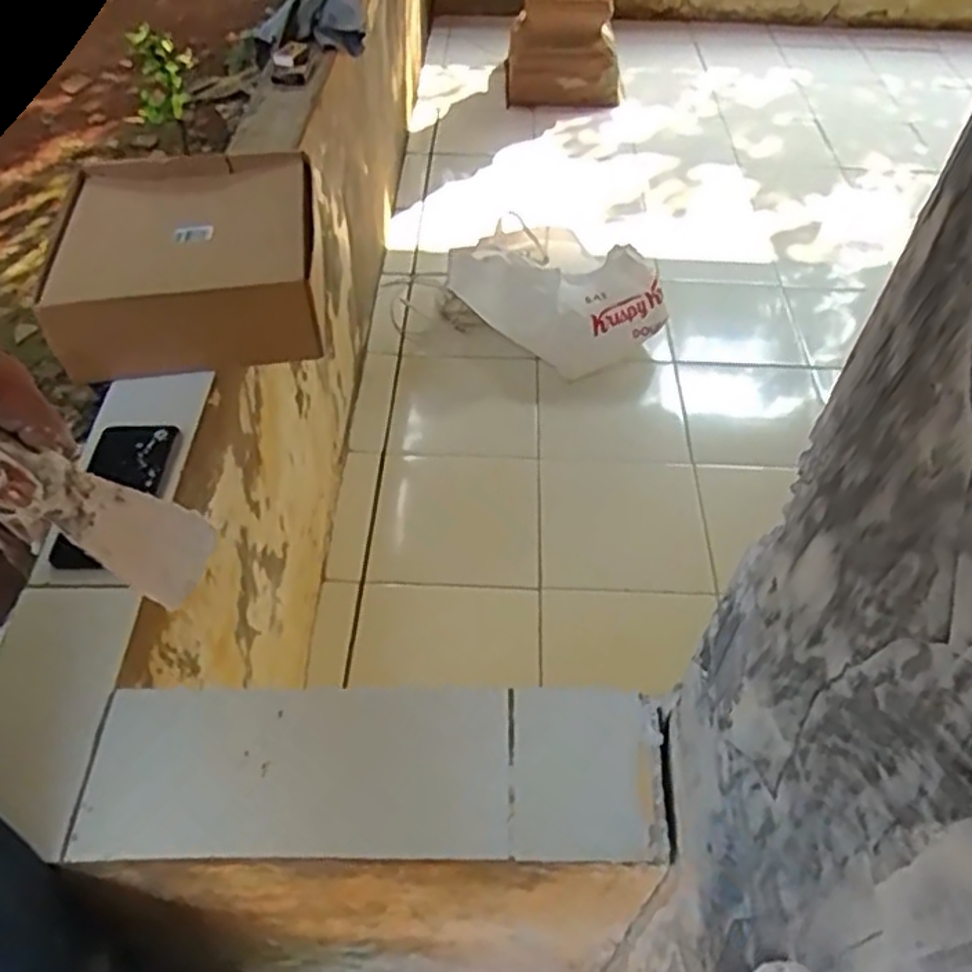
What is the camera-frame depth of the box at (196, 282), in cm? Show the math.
Opposite edges: (40, 283), (317, 282)
Real span parallel to the image plane ~ 30.7 cm
Span in the image = sqrt((317 - 40)**2 + (283 - 282)**2) = 277 px
Focal length ~ 780 px
Distance from the camera = focal length * real span / span in the image = 780 * 30.7 / 277 = 86.4 cm
